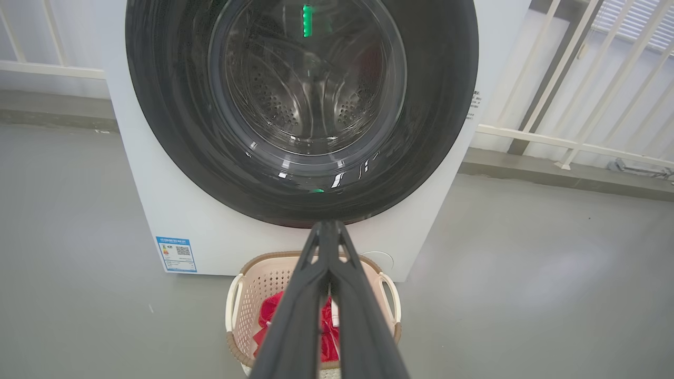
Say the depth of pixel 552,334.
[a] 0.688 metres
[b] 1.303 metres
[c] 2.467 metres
a
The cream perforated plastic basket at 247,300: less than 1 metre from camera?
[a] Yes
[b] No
a
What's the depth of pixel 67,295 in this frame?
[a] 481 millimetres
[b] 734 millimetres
a
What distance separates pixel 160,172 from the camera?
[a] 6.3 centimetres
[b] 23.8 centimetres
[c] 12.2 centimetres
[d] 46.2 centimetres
d
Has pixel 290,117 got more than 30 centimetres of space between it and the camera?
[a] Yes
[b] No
a
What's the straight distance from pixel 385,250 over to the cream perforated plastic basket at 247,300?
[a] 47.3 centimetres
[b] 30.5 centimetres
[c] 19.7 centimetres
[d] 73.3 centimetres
b
